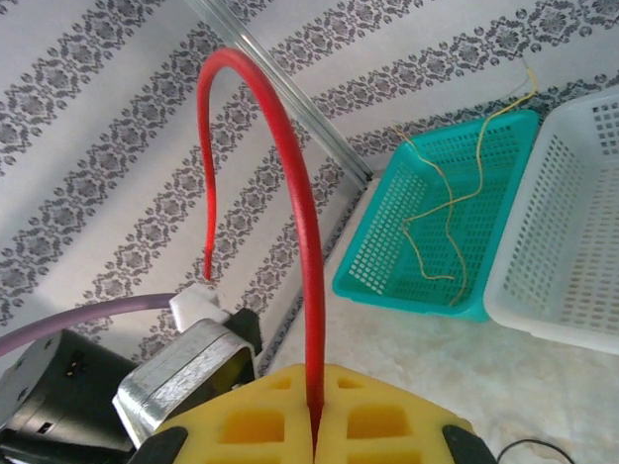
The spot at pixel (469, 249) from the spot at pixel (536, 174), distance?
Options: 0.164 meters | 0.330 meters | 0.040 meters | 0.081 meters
0.164 meters

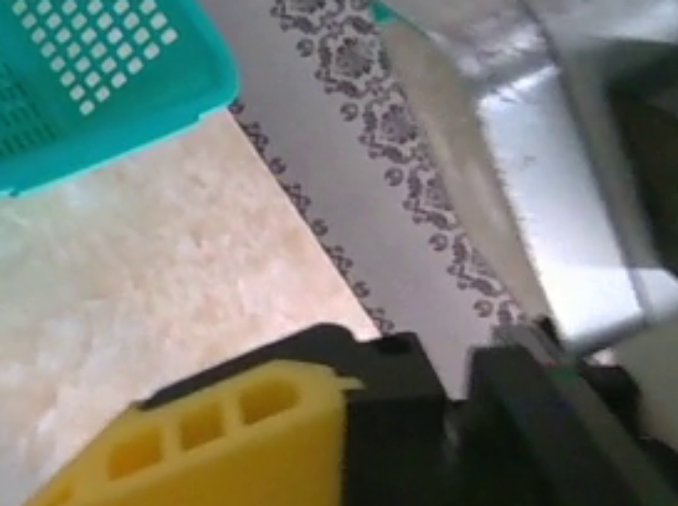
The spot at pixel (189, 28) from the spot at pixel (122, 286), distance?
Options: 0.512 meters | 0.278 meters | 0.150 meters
0.150 meters

